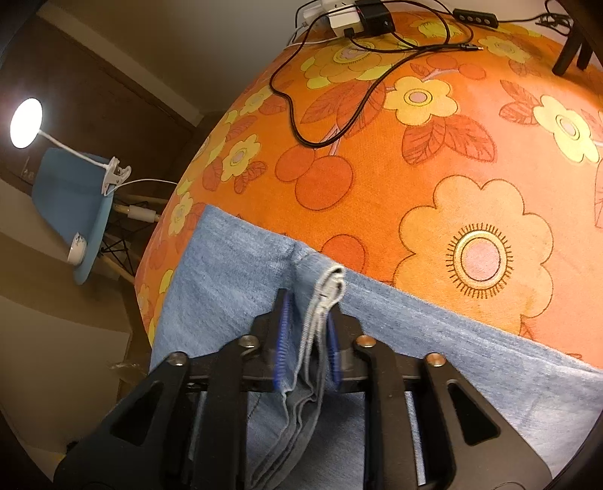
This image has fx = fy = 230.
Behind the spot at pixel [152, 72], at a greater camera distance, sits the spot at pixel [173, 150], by 0.435 m.
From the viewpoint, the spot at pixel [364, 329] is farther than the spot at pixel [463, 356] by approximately 0.035 m.
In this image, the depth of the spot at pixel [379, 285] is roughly 0.121 m.
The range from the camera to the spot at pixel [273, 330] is 0.087 m.
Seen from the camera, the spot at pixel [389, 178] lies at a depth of 0.147 m.
